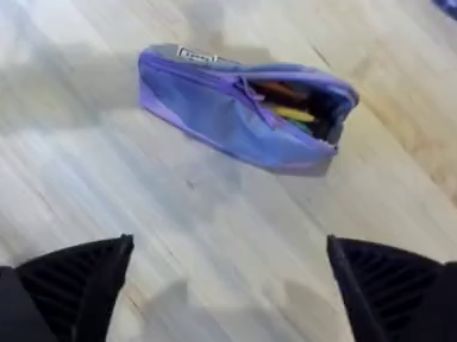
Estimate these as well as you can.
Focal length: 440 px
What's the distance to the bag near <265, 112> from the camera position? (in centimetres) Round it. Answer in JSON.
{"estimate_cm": 40}
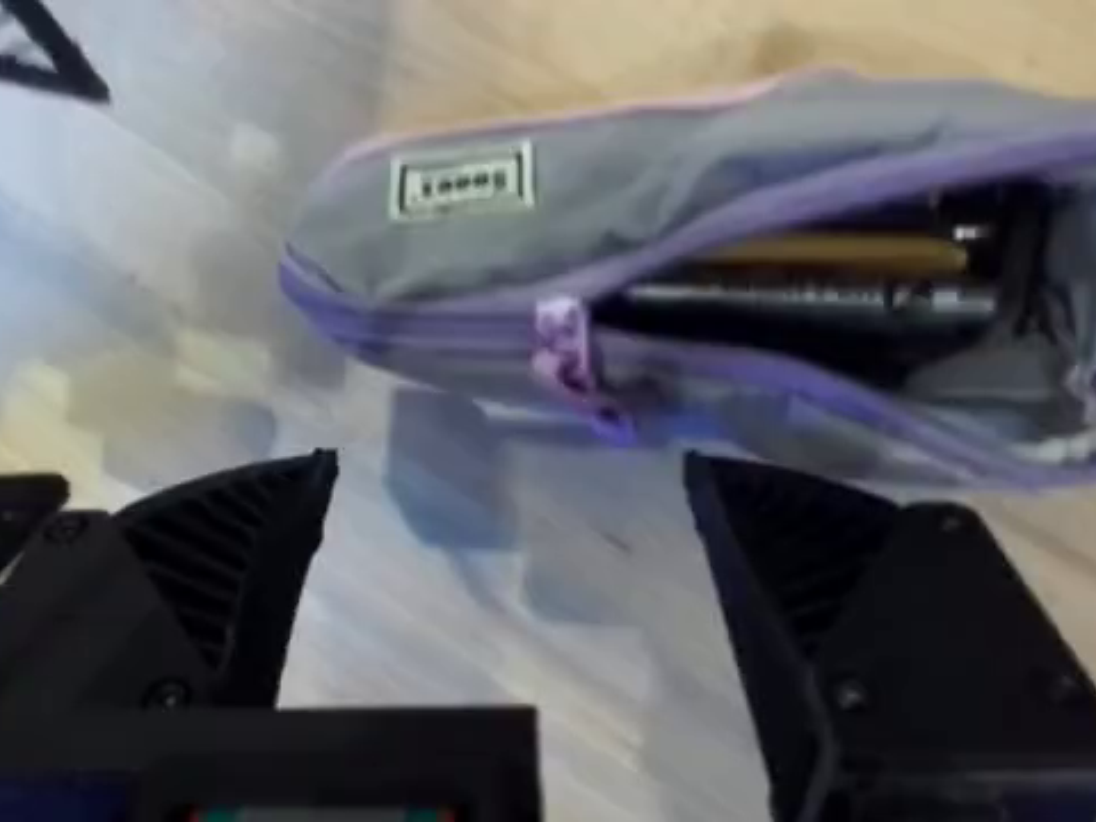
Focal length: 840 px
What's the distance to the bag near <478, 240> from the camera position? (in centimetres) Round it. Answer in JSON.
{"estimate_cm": 21}
